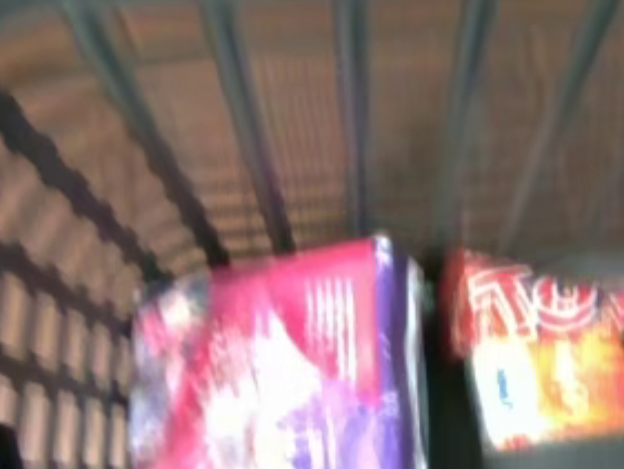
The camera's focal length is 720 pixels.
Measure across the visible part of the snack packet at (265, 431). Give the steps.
Physical size ≈ 12.1 cm
Endpoints: (130, 443), (418, 418)
Size in the image = sqrt((418 - 130)^2 + (443 - 418)^2) = 289 px
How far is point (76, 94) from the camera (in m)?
0.215
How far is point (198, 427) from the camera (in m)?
0.291
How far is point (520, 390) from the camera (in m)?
0.333
